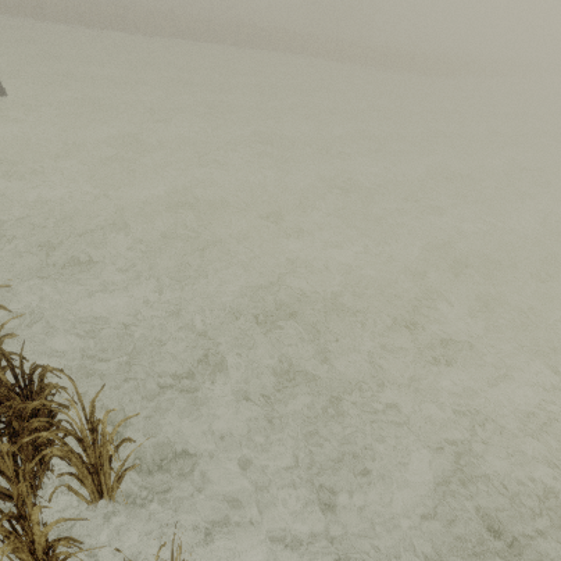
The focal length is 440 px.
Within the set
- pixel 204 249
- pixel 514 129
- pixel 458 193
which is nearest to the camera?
pixel 204 249

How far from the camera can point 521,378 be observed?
771cm

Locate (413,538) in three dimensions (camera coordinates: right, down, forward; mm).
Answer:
(1613, 3149, 5023)

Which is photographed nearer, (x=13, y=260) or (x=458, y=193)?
(x=13, y=260)

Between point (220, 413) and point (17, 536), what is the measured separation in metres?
3.11

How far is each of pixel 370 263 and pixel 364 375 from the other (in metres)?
4.27

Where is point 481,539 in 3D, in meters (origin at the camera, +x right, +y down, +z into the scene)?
(2.50, 3.24, 5.02)

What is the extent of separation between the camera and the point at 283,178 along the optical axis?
51.8 feet

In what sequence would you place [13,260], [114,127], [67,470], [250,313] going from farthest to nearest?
[114,127]
[13,260]
[250,313]
[67,470]

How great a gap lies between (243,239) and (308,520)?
7.55 metres

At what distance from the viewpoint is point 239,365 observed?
7.49 m

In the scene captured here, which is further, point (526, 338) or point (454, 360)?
point (526, 338)

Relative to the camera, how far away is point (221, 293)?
9329 millimetres

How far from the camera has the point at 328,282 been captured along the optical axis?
33.2 feet

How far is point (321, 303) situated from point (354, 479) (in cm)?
425

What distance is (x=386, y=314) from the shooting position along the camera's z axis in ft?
30.2

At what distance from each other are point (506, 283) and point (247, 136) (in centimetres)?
1275

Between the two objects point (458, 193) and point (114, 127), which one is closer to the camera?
point (458, 193)

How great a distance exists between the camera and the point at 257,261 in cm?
1062

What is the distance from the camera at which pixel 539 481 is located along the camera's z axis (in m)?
5.79

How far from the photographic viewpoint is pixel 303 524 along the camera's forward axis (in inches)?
202

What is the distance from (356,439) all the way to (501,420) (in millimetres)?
2598
